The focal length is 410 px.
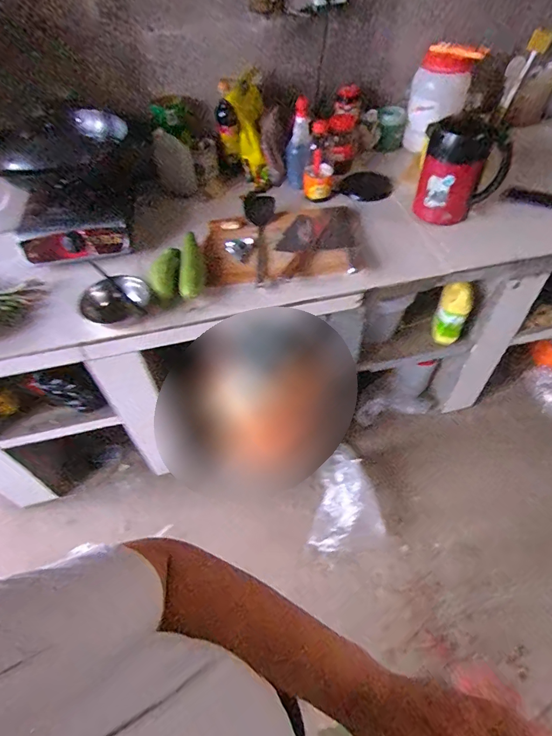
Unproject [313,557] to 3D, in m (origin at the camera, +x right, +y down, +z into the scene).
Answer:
(0.126, 0.640, 1.386)

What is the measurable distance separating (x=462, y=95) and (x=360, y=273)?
813mm

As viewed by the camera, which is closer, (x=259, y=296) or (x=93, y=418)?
(x=259, y=296)

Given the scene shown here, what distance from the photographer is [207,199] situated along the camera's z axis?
141.8 centimetres

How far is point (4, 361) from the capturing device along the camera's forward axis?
976mm

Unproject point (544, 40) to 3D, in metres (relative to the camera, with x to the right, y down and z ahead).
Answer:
(0.854, -1.042, 1.308)

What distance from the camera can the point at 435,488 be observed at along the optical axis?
4.876 ft

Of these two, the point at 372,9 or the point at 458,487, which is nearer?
the point at 372,9

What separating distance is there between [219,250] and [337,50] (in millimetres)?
758

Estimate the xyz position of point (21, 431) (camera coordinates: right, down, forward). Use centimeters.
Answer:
(-75.3, 18.7, 121.7)

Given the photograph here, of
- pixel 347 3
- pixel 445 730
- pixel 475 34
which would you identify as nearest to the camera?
pixel 445 730

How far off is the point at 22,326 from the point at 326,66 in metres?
1.17

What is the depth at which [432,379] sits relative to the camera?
61.13 inches

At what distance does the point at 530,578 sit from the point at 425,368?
2.491 ft

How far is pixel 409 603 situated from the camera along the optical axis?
124.9 cm

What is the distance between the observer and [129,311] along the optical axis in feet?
3.29

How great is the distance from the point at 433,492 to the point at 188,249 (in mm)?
1169

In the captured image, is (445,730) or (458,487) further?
(458,487)

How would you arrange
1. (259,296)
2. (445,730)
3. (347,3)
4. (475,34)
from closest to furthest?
1. (445,730)
2. (259,296)
3. (347,3)
4. (475,34)

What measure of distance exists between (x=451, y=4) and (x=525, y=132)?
1.721ft

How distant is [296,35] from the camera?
1.18 metres

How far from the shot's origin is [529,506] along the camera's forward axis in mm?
1415

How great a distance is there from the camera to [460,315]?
4.080 ft
